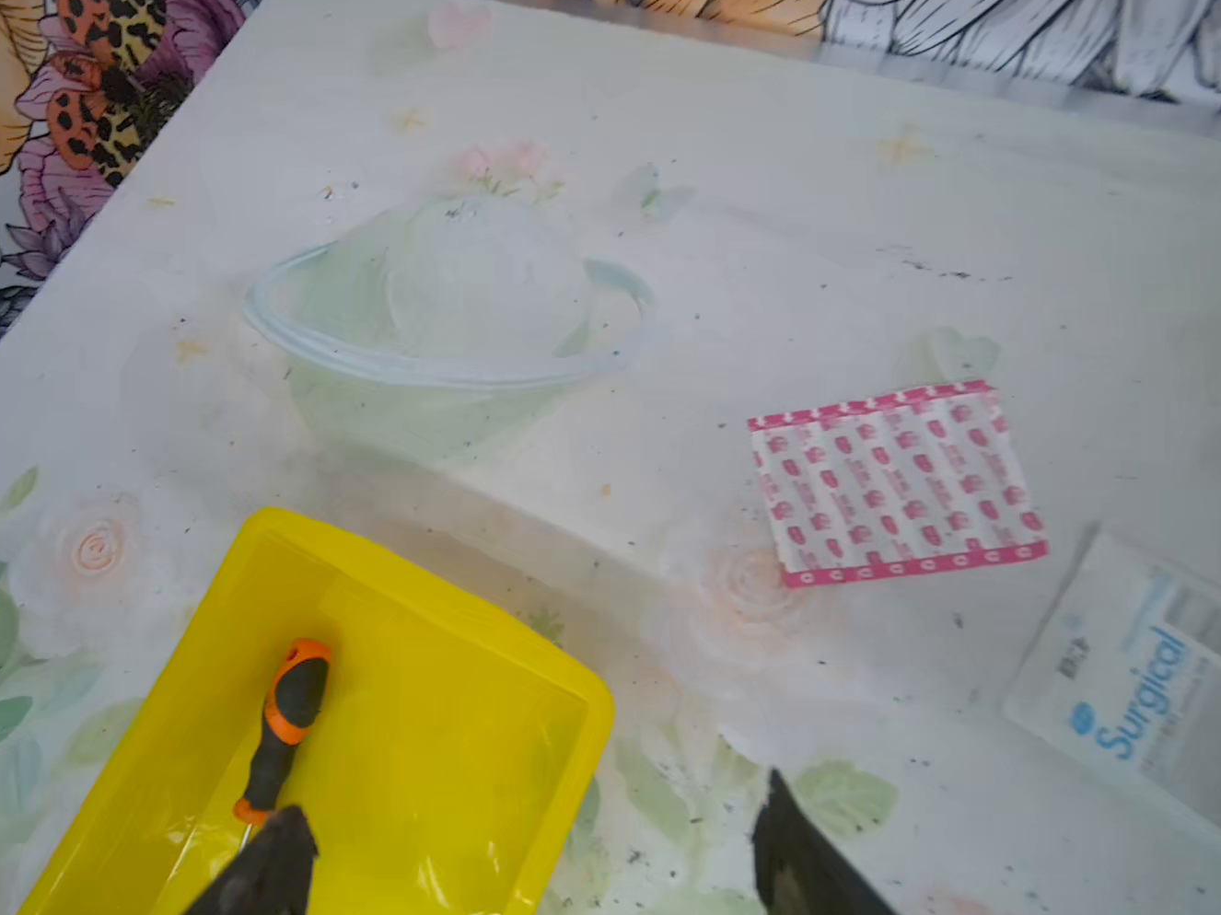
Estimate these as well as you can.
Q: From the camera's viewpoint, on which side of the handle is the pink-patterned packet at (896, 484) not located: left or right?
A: left
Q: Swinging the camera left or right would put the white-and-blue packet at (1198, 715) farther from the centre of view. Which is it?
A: left
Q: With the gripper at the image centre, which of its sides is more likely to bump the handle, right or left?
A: left
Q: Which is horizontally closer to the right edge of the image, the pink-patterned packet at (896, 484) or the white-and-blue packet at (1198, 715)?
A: the white-and-blue packet
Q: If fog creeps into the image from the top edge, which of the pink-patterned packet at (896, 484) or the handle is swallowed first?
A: the pink-patterned packet
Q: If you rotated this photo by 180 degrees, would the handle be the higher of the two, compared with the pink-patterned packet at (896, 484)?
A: yes
